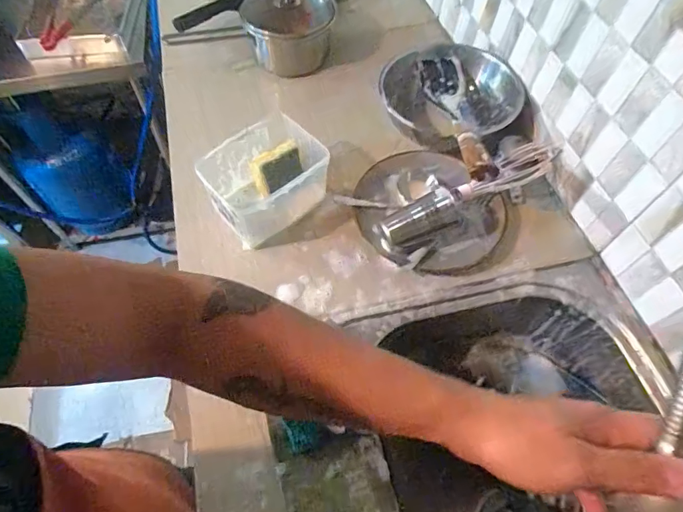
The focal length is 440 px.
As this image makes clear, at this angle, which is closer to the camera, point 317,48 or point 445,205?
point 445,205

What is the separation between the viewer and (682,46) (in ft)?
1.549

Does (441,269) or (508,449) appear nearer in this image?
(508,449)

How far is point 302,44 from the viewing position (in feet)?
2.616

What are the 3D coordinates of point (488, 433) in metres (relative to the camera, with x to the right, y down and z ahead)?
(0.094, 0.115, 0.292)

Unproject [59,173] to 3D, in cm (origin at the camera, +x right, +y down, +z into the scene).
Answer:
(-86.5, -25.2, 127.5)

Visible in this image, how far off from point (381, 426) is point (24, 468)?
0.223 m

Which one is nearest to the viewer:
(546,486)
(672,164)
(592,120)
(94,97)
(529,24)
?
(546,486)

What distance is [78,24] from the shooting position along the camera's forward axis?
3.222 feet

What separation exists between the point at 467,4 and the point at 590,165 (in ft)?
1.324

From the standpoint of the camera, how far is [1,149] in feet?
3.839

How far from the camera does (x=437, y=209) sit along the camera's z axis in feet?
1.996

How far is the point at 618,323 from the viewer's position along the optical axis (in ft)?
1.993

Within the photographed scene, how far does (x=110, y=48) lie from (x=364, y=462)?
1043 millimetres

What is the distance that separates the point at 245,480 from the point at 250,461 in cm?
2.0

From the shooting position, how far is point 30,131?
1.155 metres

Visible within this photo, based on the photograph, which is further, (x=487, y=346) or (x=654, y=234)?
(x=487, y=346)

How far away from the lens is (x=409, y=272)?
0.619 meters

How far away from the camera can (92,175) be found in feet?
4.295

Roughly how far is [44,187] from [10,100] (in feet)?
0.983

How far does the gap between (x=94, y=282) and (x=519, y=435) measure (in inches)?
11.45

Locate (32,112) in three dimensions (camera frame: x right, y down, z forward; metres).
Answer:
(-0.829, -0.385, 1.112)

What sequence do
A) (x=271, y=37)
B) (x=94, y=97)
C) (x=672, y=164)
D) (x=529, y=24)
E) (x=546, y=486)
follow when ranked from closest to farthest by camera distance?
(x=546, y=486), (x=672, y=164), (x=529, y=24), (x=271, y=37), (x=94, y=97)
